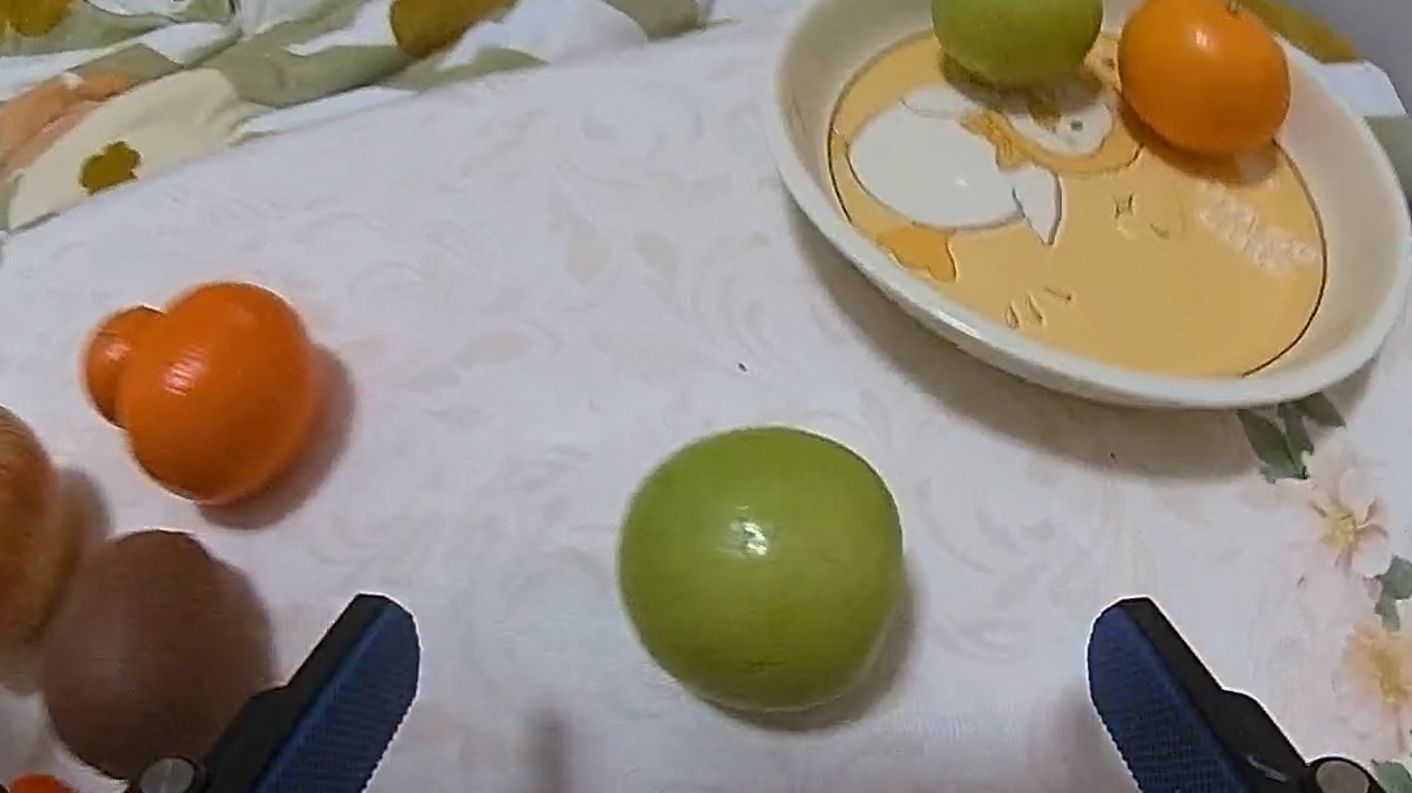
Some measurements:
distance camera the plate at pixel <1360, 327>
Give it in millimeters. 156 millimeters
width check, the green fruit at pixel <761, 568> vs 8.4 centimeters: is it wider No
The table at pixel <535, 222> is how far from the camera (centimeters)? 22.9 centimeters
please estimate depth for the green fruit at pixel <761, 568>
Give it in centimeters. 12.2 centimeters
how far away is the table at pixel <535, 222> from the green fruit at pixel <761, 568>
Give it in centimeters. 14.6 centimeters
